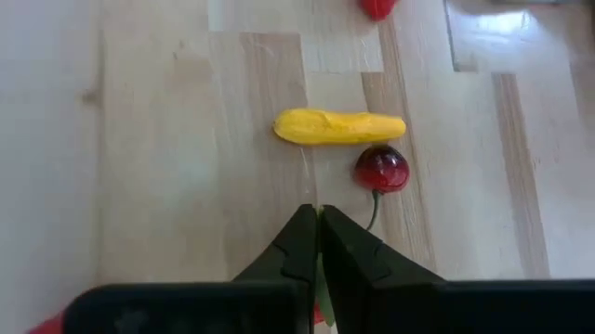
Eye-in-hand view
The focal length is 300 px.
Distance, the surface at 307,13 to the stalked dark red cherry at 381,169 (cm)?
Just about 8.7 centimetres.
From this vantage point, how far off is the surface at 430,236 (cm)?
15.4 centimetres, roughly.
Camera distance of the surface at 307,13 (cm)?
Depth: 15.2 centimetres.
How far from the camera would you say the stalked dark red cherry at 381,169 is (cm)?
13.5 centimetres from the camera.
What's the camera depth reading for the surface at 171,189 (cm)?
Maybe 12.9 centimetres.
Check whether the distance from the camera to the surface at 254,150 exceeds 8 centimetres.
Yes.
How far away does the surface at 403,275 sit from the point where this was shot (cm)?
Looks like 6.0 centimetres.
